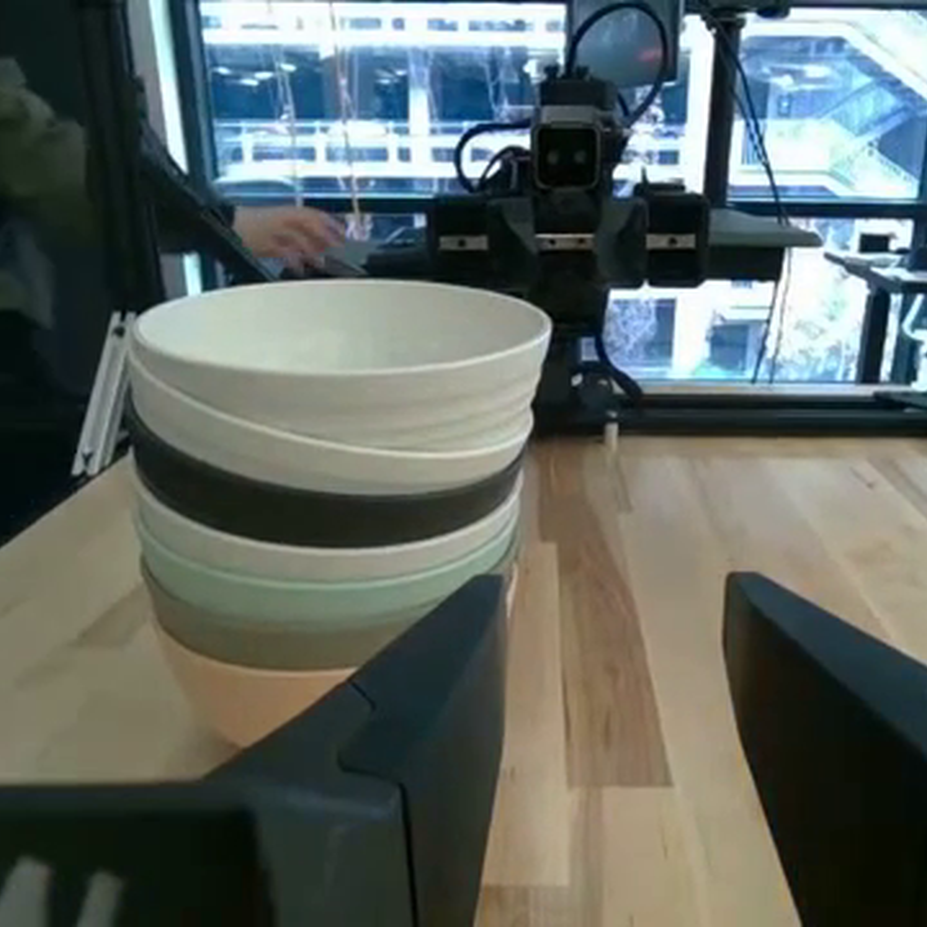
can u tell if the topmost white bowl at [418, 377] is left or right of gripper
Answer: left
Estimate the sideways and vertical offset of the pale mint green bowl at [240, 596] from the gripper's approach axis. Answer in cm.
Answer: left by 11.3 cm, down by 8.4 cm
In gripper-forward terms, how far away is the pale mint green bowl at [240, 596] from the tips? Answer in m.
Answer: 0.152 m
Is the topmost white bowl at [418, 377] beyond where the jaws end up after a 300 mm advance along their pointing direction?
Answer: nope
